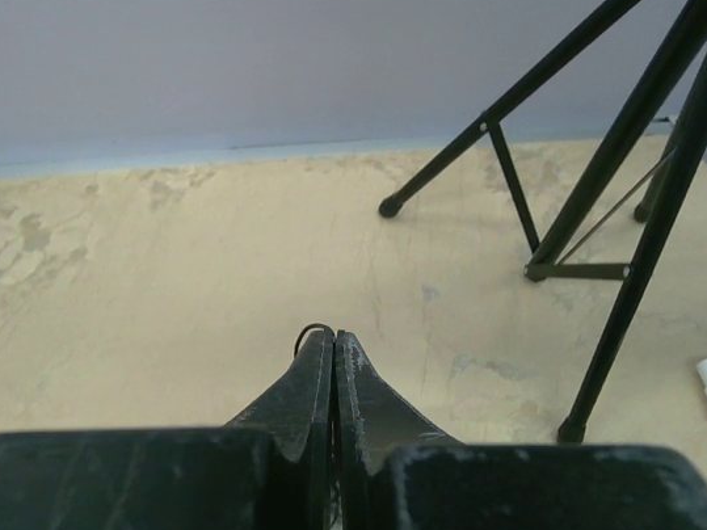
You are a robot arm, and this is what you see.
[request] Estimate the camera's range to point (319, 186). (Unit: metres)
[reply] About 0.532 m from the camera.
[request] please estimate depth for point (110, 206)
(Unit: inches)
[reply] Looks like 19.9 in.
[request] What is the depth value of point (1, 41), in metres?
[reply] It's 0.446 m away.
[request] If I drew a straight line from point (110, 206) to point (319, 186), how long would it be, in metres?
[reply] Approximately 0.208 m.
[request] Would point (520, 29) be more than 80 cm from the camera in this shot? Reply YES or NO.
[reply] NO.
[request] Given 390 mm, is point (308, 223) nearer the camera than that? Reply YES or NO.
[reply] NO.
